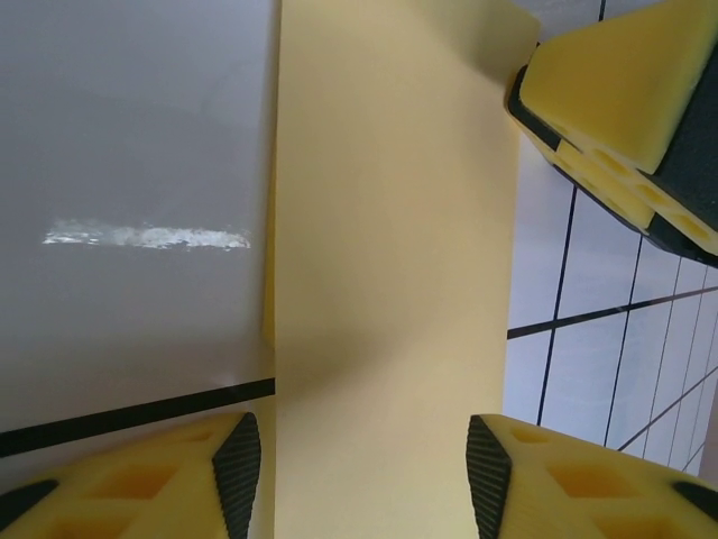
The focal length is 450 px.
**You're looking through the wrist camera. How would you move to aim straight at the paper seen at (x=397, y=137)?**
Translate 0.9 centimeters to the right and 5.3 centimeters up.

